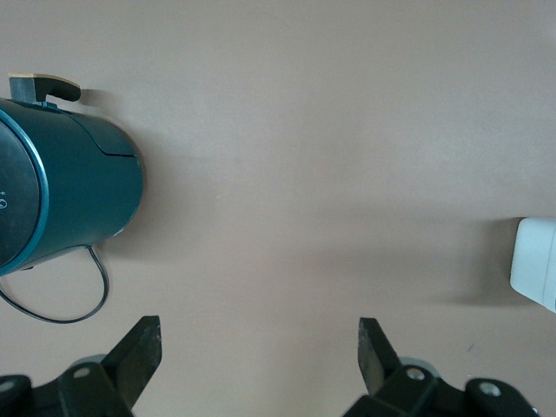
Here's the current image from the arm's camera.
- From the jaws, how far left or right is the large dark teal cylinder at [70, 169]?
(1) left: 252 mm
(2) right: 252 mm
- 1
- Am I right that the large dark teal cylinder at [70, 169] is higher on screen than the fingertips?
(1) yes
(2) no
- 1
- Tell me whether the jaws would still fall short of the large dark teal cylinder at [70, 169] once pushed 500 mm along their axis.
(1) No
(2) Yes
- 1
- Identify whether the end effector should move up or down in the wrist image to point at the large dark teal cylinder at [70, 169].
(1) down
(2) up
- 2
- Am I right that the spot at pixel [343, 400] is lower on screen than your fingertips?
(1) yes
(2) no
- 1
